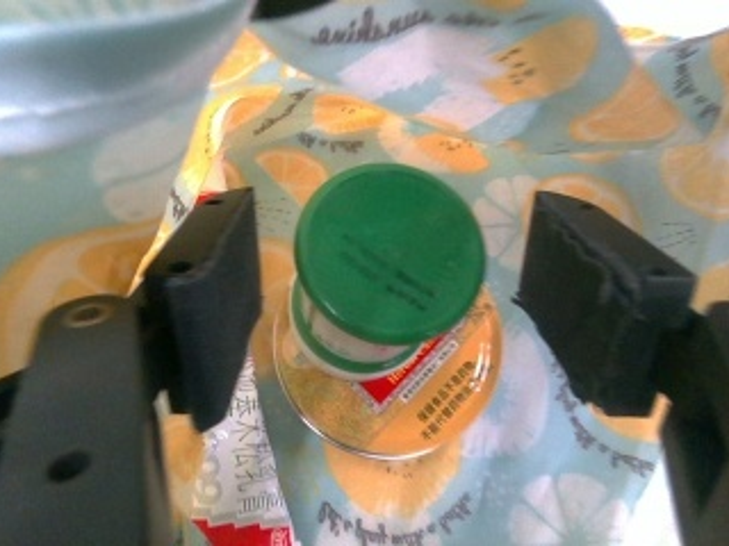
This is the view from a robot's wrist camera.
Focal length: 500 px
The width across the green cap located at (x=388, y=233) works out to 3.9cm.
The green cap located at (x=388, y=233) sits 10.5cm from the camera.
